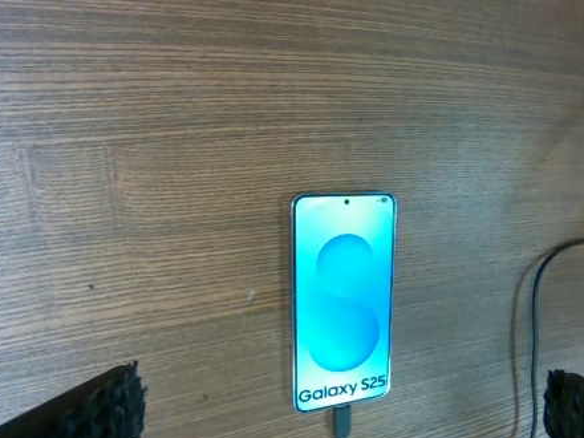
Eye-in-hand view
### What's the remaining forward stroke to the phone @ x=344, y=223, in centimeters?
18.0 cm.

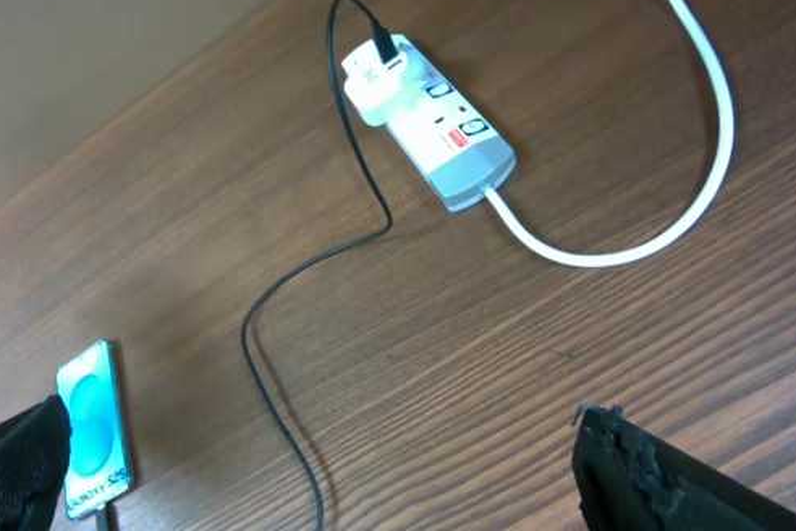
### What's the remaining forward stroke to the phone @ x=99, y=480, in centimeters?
23.8 cm.

